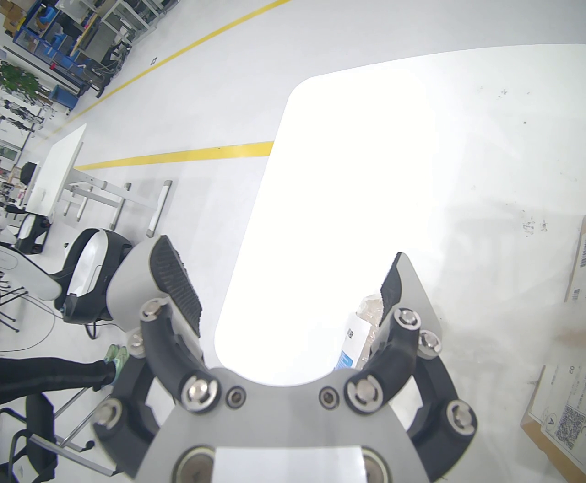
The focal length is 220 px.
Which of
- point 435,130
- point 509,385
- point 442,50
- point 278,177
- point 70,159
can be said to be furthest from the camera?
point 70,159

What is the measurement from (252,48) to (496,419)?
2.35 metres

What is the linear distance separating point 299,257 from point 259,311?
115 mm

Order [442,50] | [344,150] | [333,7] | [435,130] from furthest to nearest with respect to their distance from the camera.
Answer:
[333,7] → [442,50] → [344,150] → [435,130]

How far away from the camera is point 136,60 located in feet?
9.99

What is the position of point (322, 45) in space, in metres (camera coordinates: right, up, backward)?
(0.234, 1.270, -1.330)

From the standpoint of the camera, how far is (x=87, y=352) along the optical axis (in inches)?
66.84

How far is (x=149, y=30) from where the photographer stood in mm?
3140

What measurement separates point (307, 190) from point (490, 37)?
1326 millimetres

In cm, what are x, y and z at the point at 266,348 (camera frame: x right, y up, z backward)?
(-3.1, -16.8, -34.9)

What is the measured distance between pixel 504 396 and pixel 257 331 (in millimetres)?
322

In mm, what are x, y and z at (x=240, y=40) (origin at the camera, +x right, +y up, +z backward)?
(-392, 1776, -1801)

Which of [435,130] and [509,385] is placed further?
[435,130]

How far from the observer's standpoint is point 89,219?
2330 mm

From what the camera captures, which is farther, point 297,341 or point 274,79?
point 274,79

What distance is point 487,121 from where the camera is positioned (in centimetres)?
27.3

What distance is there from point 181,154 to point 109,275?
106.1cm

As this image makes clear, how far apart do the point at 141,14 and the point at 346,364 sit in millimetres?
5167

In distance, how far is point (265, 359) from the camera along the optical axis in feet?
1.14

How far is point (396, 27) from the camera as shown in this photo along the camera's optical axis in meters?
1.10

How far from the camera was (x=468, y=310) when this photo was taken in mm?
241

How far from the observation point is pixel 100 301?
1.45 metres

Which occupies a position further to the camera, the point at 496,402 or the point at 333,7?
the point at 333,7
